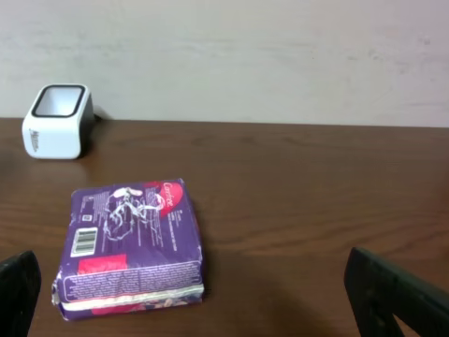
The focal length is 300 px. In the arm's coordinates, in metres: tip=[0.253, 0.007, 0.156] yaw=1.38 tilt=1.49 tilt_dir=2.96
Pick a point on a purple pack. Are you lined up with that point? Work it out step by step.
Purple pack: at (129, 271)
Going straight down, the gripper lands: below the picture
Error right in the picture ≈ -0.045 m
Error up in the picture ≈ 0.090 m
Picture right, in the arm's axes = (cos(yaw), sin(yaw)) = (cos(1.38), sin(1.38)) = (0.190, 0.982)
Picture up, in the arm's axes = (-sin(yaw), cos(yaw)) = (-0.982, 0.190)
Move = error right * picture right + error up * picture up = -0.045 * (0.190, 0.982) + 0.090 * (-0.982, 0.190) = (-0.097, -0.027) m
New position = tip + move = (0.253, 0.007) + (-0.097, -0.027) = (0.156, -0.020) m
Length of the move = sqrt((-0.097)^2 + (-0.027)^2) = 0.101 m
Lined up (within 0.02 m)? 0.101 >= 0.02, so no
